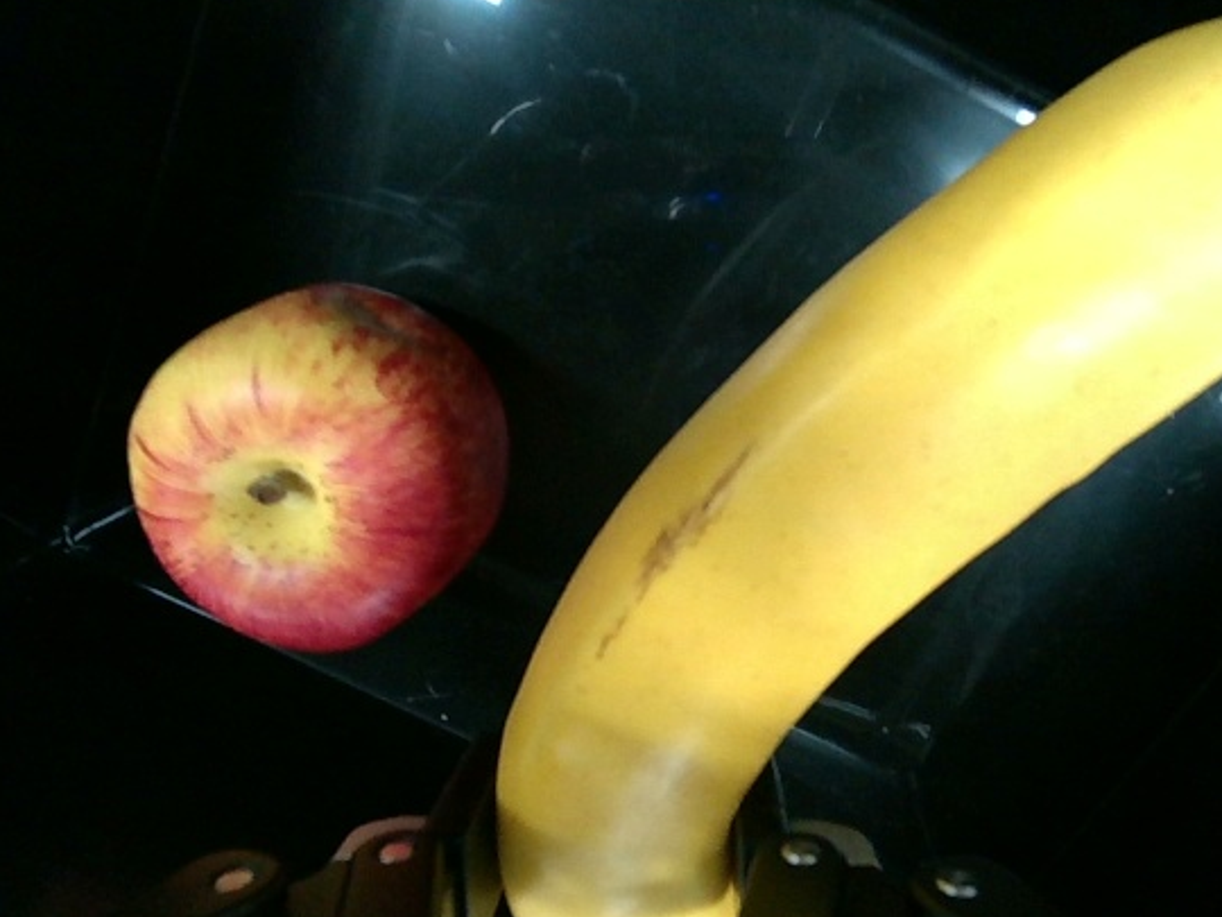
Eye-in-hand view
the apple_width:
7.5 centimetres
